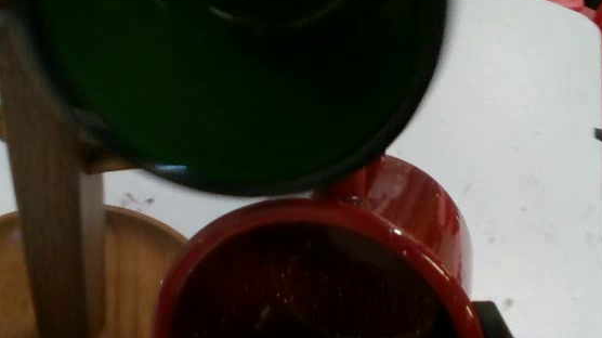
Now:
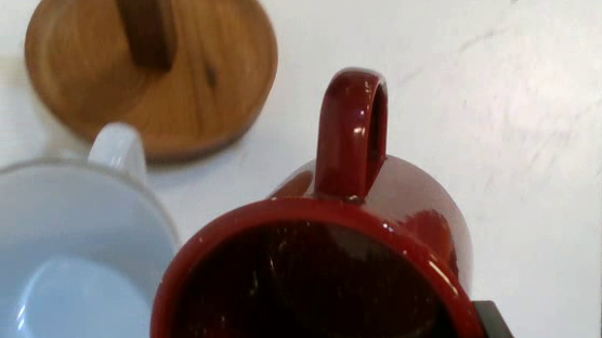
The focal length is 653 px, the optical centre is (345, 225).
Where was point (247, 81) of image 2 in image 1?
out of view
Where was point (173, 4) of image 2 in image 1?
[112, 271]
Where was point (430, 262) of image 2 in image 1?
moved
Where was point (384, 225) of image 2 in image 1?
moved
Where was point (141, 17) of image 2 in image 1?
[59, 302]
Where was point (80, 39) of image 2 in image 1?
out of view
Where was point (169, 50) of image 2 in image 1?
[90, 335]
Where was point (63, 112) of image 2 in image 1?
out of view
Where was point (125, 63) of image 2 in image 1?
out of view
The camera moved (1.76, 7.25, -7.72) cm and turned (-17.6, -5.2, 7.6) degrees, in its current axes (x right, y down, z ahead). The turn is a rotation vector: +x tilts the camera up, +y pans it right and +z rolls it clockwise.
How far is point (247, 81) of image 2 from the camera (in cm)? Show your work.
Same point in image 1: out of view, so can't triangulate
Estimated depth: about 41.0 cm
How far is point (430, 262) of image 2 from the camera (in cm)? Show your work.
Same point in image 1: it moved, so can't triangulate
Estimated depth: about 14.7 cm
